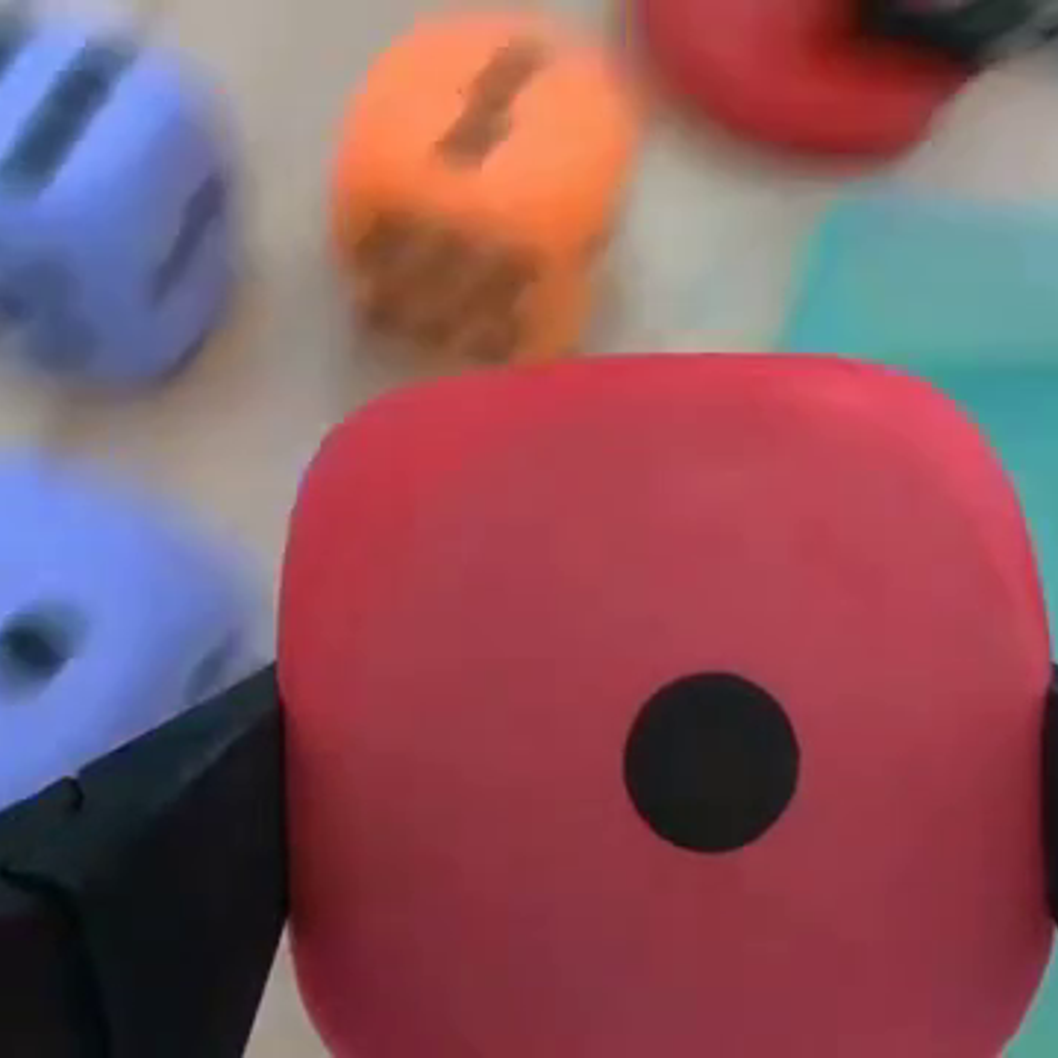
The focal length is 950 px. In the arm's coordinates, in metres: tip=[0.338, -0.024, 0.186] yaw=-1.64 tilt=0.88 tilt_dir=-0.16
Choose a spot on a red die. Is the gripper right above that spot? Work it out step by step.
Red die: at (668, 656)
Going straight down, the gripper lands at: (655, 696)
Offset right in the image ≈ -0.003 m
Offset up in the image ≈ -0.004 m
Image right, in the arm's axes = (cos(yaw), sin(yaw)) = (cos(-1.64), sin(-1.64)) = (-0.069, -0.998)
Image up, in the arm's axes = (-sin(yaw), cos(yaw)) = (0.998, -0.069)
Move = offset right × image right + offset up × image up = -0.003 × (-0.069, -0.998) + (-0.004) × (0.998, -0.069) = (-0.004, 0.003) m
Goal = tip + move = (0.338, -0.024) + (-0.004, 0.003) = (0.334, -0.021) m
Length of the move = √((-0.004)² + 0.003²) = 0.005 m
Lined up (within 0.02 m)? 0.005 < 0.02, so yes
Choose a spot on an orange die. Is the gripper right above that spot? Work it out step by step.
Orange die: at (486, 145)
Going straight down, the gripper lands at: (655, 696)
Offset right in the image ≈ -0.024 m
Offset up in the image ≈ 0.197 m
Image right, in the arm's axes = (cos(yaw), sin(yaw)) = (cos(-1.64), sin(-1.64)) = (-0.069, -0.998)
Image up, in the arm's axes = (-sin(yaw), cos(yaw)) = (0.998, -0.069)
Move = offset right × image right + offset up × image up = -0.024 × (-0.069, -0.998) + 0.197 × (0.998, -0.069) = (0.198, 0.010) m
Goal = tip + move = (0.338, -0.024) + (0.198, 0.010) = (0.536, -0.014) m
Length of the move = √(0.198² + 0.010²) = 0.198 m
Lined up (within 0.02 m)? 0.198 ≥ 0.02, so no
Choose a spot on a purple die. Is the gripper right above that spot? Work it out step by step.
Purple die: at (42, 174)
Going straight down, the gripper lands at: (655, 696)
Offset right in the image ≈ -0.141 m
Offset up in the image ≈ 0.171 m
Image right, in the arm's axes = (cos(yaw), sin(yaw)) = (cos(-1.64), sin(-1.64)) = (-0.069, -0.998)
Image up, in the arm's axes = (-sin(yaw), cos(yaw)) = (0.998, -0.069)
Move = offset right × image right + offset up × image up = -0.141 × (-0.069, -0.998) + 0.171 × (0.998, -0.069) = (0.180, 0.129) m
Goal = tip + move = (0.338, -0.024) + (0.180, 0.129) = (0.518, 0.105) m
Length of the move = √(0.180² + 0.129²) = 0.221 m
Lined up (within 0.02 m)? 0.221 ≥ 0.02, so no
